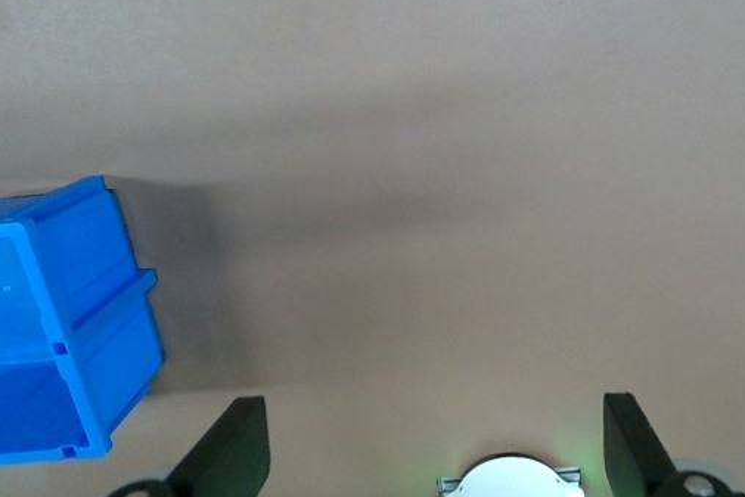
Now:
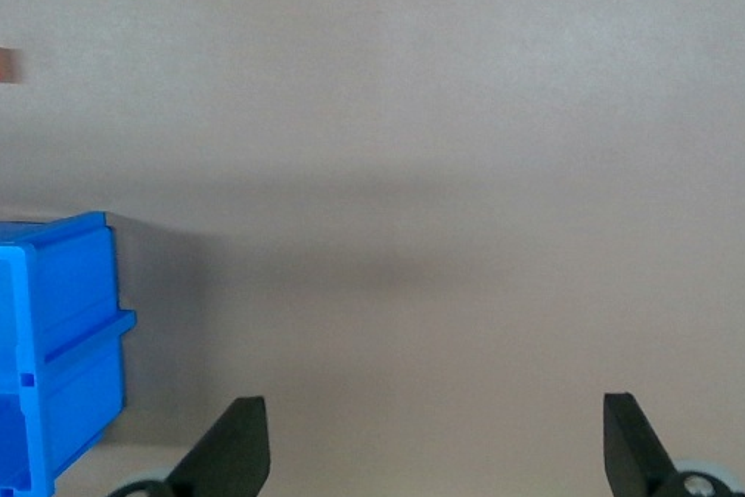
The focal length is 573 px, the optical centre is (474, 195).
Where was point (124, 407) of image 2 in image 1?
[164, 360]
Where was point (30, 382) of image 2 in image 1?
[62, 350]
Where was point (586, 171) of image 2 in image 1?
[589, 65]
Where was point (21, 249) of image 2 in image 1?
[20, 225]
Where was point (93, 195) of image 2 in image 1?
[86, 160]
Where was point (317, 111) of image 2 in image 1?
[296, 39]
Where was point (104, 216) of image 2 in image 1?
[101, 179]
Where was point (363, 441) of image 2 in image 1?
[399, 364]
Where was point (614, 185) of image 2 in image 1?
[621, 76]
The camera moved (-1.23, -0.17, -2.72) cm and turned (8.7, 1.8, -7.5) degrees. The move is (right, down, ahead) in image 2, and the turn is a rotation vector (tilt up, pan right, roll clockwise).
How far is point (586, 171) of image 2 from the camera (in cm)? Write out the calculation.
Match in image 1: (589, 65)
Lens distortion: small
Corrected for the turn = (589, 65) rotated by (-8.7, -1.8, 7.5) degrees = (578, 169)
Disparity in x = 578 − 586 = -8 px, too small to triangulate
Estimated depth ≈ 61.7 cm
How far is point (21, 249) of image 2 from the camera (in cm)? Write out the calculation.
Match in image 1: (20, 225)
Lens distortion: small
Corrected for the turn = (20, 225) rotated by (-8.7, -1.8, 7.5) degrees = (-22, 252)
Disparity in x = -22 − 21 = -43 px
Pixels from centre = -22 − 474 = -496 px
Depth = (focal length × move right − pixels from centre × move ahead) / disparity = (573 × (-1.23) − (-496) × (-2.72)) / (-43) = (-704.79 − 1349.12) / (-43) = -2053.91 / (-43) = 47.8 cm
